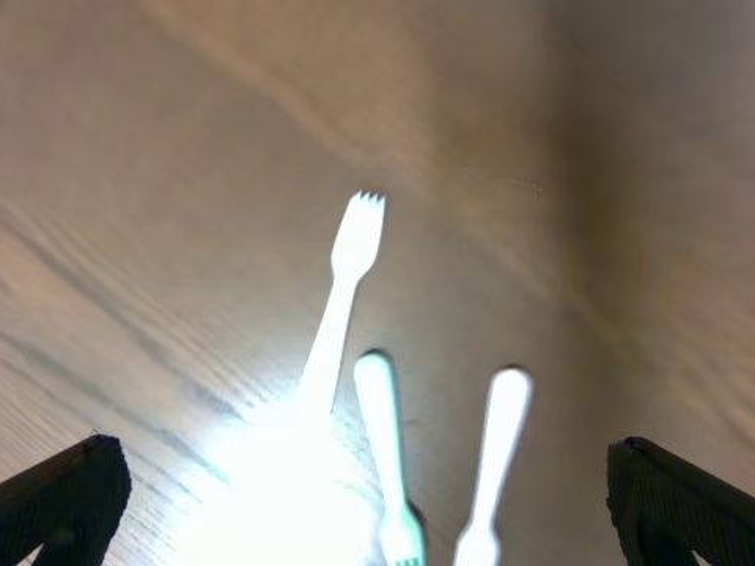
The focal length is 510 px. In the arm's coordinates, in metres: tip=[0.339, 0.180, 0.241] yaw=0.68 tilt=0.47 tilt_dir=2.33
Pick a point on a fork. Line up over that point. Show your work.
Fork: at (357, 242)
Going straight down, the gripper lands at: (374, 340)
Error right in the picture ~ -0.012 m
Error up in the picture ~ 0.066 m
Picture right, in the arm's axes = (cos(yaw), sin(yaw)) = (cos(0.68), sin(0.68)) = (0.778, 0.629)
Picture up, in the arm's axes = (-sin(yaw), cos(yaw)) = (-0.629, 0.778)
Move = error right * picture right + error up * picture up = -0.012 * (0.778, 0.629) + 0.066 * (-0.629, 0.778) = (-0.051, 0.044) m
New position = tip + move = (0.339, 0.180) + (-0.051, 0.044) = (0.288, 0.224) m
Length of the move = sqrt((-0.051)**2 + 0.044**2) = 0.067 m
Lined up already (within 0.02 m)? 0.067 >= 0.02, so no
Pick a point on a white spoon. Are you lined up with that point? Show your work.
White spoon: at (510, 387)
Going straight down, the gripper lands at: (374, 340)
Error right in the picture ~ 0.090 m
Error up in the picture ~ -0.030 m
Picture right, in the arm's axes = (cos(yaw), sin(yaw)) = (cos(0.68), sin(0.68)) = (0.778, 0.629)
Picture up, in the arm's axes = (-sin(yaw), cos(yaw)) = (-0.629, 0.778)
Move = error right * picture right + error up * picture up = 0.090 * (0.778, 0.629) + (-0.030) * (-0.629, 0.778) = (0.089, 0.033) m
New position = tip + move = (0.339, 0.180) + (0.089, 0.033) = (0.428, 0.213) m
Length of the move = sqrt(0.089**2 + 0.033**2) = 0.095 m
Lined up (within 0.02 m)? 0.095 >= 0.02, so no
